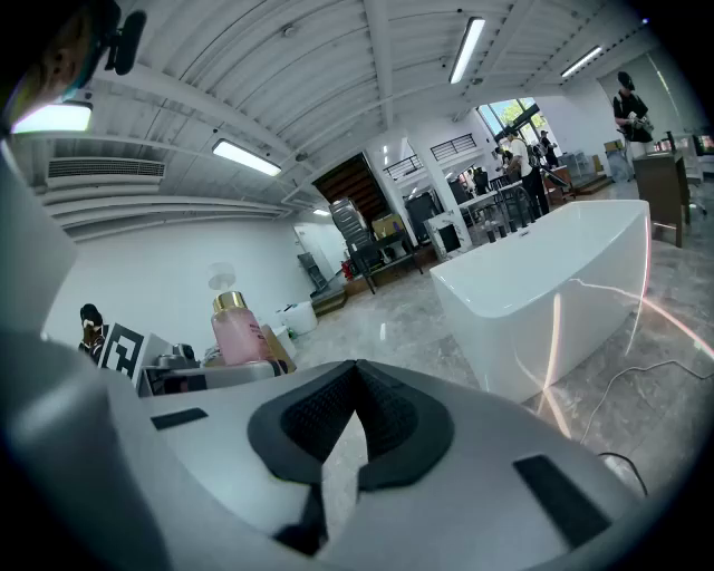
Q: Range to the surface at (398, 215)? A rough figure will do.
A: 291cm
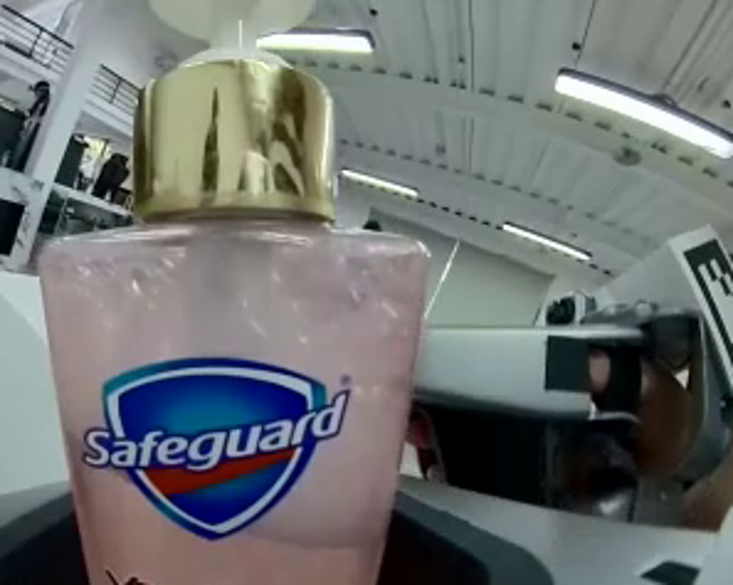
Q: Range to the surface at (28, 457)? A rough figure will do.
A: 55cm
